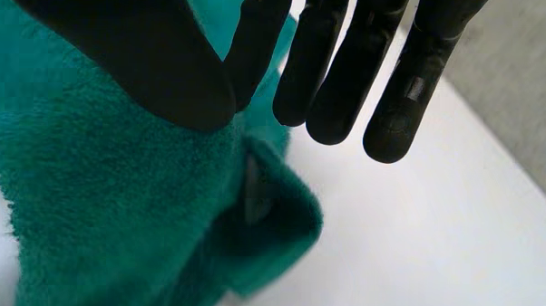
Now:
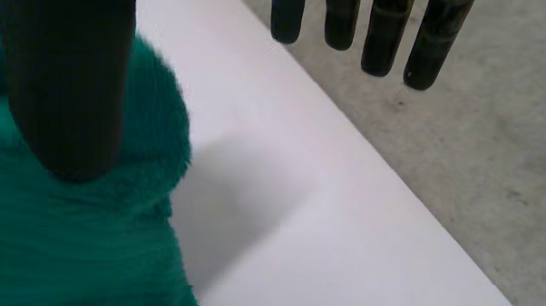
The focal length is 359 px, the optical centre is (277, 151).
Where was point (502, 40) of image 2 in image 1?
out of view
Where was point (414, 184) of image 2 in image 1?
[481, 111]
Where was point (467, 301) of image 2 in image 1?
[521, 210]
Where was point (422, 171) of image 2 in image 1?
[489, 99]
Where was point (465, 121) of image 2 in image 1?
[537, 48]
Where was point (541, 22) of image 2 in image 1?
out of view
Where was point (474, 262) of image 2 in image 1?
[536, 185]
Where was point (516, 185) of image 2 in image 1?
out of view
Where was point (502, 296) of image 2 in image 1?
out of view
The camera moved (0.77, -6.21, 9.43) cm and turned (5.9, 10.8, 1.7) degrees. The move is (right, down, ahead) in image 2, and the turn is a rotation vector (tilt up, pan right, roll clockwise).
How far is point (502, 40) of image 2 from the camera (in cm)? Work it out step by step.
Same point in image 1: out of view, so can't triangulate
Estimated depth ~ 45.9 cm
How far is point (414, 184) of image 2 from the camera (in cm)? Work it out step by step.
Same point in image 1: (481, 111)
Lens distortion: small
With the camera's turn undone = (481, 111) rotated by (-5.9, -10.8, -1.7) degrees = (398, 145)
Shift in y = 145 - 184 = -39 px
Pixels from centre = 145 - 151 = -6 px
Depth = (focal length * move down - pixels from centre * move ahead) / shift = (359 * (-6.21) - (-6) * 9.43) / (-39) = (-2229.39 - (-56.58)) / (-39) = -2172.81 / (-39) = 55.7 cm
